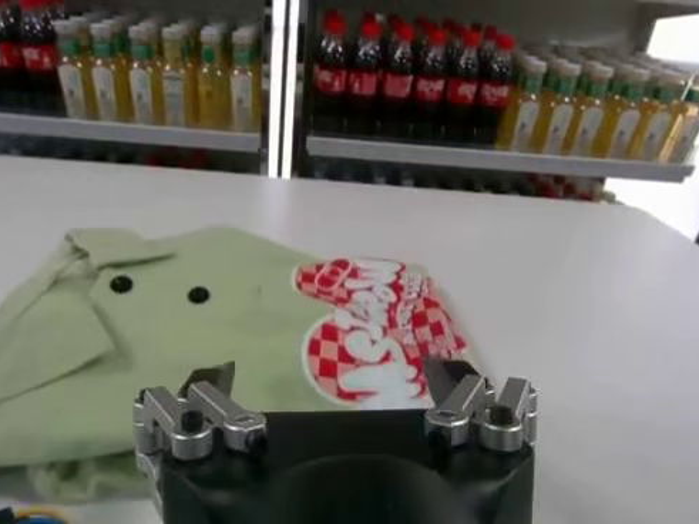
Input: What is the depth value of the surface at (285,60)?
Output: 85 centimetres.
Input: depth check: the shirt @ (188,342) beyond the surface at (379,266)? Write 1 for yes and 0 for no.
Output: 0
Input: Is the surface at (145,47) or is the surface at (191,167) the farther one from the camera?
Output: My answer is the surface at (191,167).
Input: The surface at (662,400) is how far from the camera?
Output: The camera is 31 centimetres from the surface at (662,400).
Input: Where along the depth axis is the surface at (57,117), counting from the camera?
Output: About 98 centimetres.
